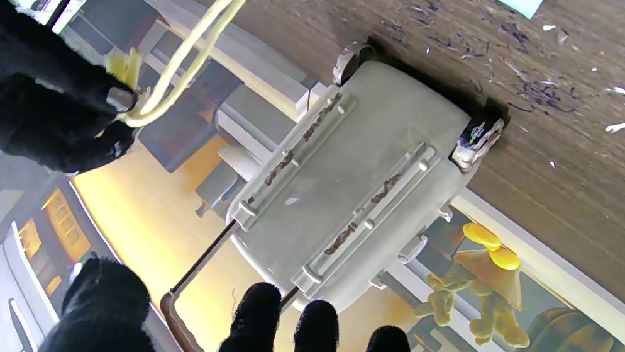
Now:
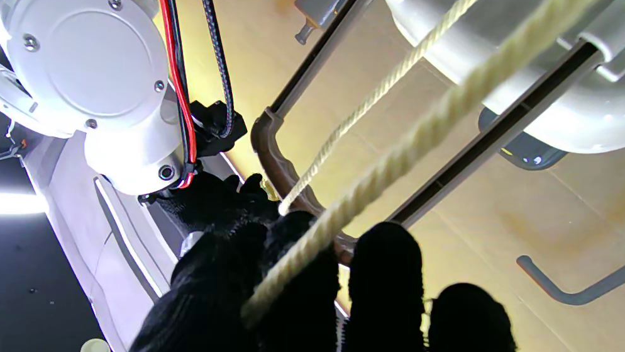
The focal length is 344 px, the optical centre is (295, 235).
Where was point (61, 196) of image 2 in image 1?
out of view
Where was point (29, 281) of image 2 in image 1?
out of view
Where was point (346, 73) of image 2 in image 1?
hidden
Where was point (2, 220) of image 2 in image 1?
out of view
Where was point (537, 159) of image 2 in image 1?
hidden
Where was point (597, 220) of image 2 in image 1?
[367, 337]
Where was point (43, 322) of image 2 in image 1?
out of view
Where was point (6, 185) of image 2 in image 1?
out of view
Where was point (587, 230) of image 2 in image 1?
[363, 343]
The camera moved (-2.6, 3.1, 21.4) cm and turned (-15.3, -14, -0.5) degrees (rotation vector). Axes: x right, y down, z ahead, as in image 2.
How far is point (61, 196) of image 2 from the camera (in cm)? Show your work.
In image 1: out of view, so can't triangulate
Depth by eye ≈ 81.0 cm
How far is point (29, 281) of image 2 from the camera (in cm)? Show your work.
In image 1: out of view, so can't triangulate
Depth by eye ≈ 195.4 cm
